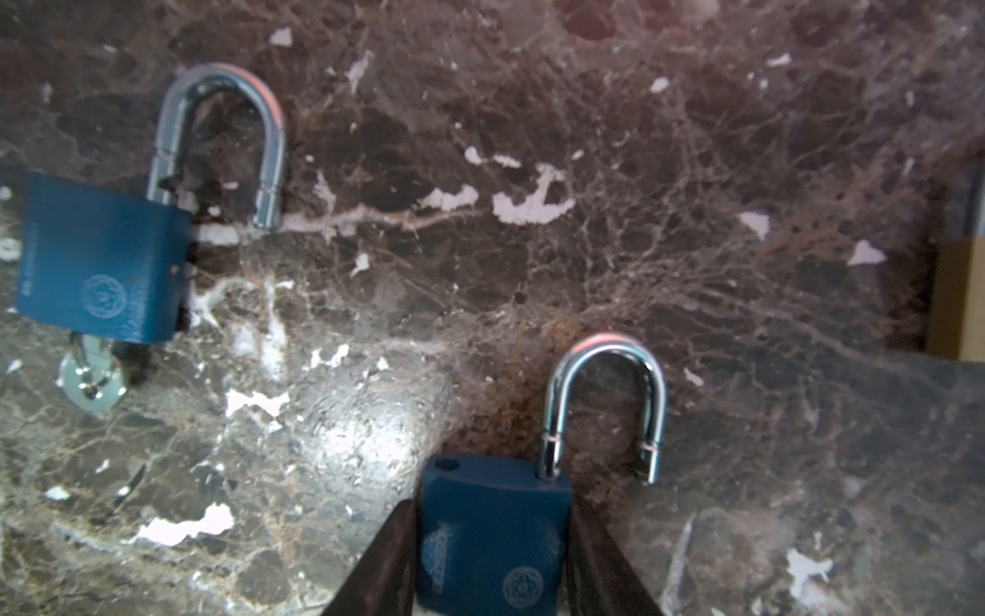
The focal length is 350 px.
Input: Taking x as the pixel column, increasing rightward, which object would argmax over x return: the small blue padlock seen at (x=494, y=503) or the small silver key seen at (x=94, y=379)?
Output: the small blue padlock
Input: If the small silver key seen at (x=94, y=379) is pushed straight away from the small blue padlock seen at (x=494, y=503), which way does the small silver key seen at (x=94, y=379) slide in the image, right or left?
Output: left
